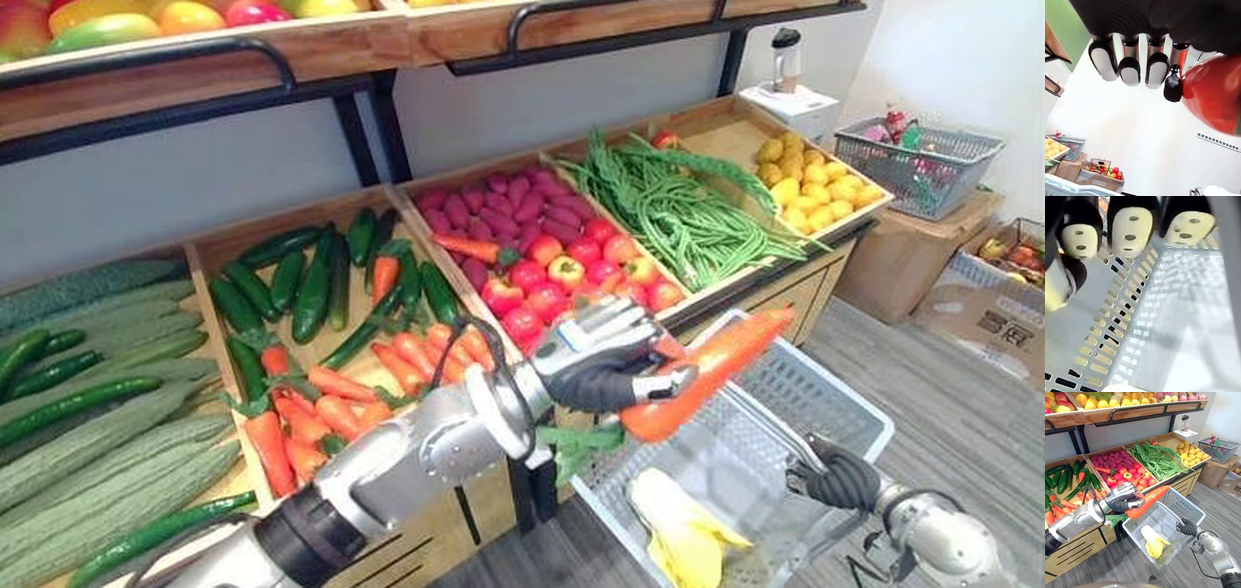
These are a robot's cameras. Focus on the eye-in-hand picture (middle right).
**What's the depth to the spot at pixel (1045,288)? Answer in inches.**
3.5 inches

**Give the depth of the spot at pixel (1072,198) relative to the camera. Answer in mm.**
83 millimeters

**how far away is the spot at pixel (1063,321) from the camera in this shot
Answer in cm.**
28.9 centimeters

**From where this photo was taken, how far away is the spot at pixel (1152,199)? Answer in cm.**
9.5 centimeters

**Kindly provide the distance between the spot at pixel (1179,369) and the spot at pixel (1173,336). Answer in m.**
0.037 meters

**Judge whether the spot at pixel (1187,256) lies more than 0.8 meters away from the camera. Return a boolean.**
false

